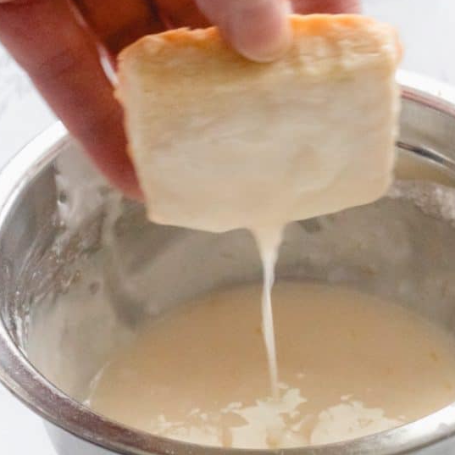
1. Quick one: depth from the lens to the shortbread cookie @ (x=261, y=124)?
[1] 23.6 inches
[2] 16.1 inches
[2] 16.1 inches
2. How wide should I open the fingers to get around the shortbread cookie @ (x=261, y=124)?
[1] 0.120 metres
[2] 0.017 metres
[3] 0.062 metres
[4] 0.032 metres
[3] 0.062 metres
